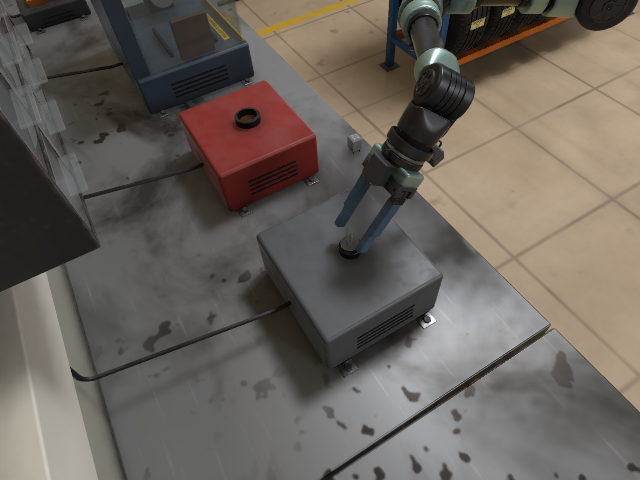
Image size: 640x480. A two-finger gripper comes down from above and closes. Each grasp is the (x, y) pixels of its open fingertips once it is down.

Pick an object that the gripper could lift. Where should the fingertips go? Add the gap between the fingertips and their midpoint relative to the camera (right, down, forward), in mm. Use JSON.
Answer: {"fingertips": [[342, 150], [365, 146]], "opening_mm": 54, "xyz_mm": [78, -210, 1038]}

